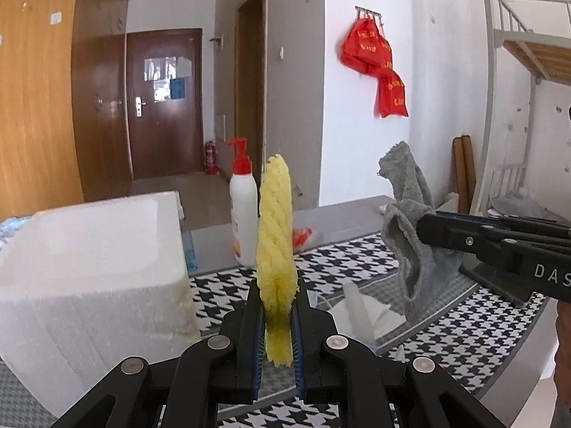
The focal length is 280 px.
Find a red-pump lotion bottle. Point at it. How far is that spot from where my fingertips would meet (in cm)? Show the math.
Where the fingertips would meet: pixel (275, 287), depth ≈ 13.1 cm
Red-pump lotion bottle: pixel (241, 207), depth ≈ 40.6 cm
Ahead = object depth - fingertip depth = 40.6 - 13.1 = 27.5 cm
Right of the fingertips ≈ -5.0 cm
Down from the fingertips ≈ -4.4 cm
Distance = √(ahead² + right² + down²) = √(27.5² + (-5.0)² + (-4.4)²) = 28.3 cm
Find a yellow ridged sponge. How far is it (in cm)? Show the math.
Location: (275, 234)
Opposite edges: (256, 261), (294, 259)
Size in pixels = √((294 - 256)² + (261 - 259)²) = 38 px
Physical size ≈ 1.4 cm
Distance = focal length × physical size / size in pixels = 280 × 1.4 / 38 = 10.3 cm
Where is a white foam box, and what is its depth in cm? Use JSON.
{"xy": [86, 262], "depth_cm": 26.9}
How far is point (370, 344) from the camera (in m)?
0.29
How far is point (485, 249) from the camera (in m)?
0.12
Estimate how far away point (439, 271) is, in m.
0.15
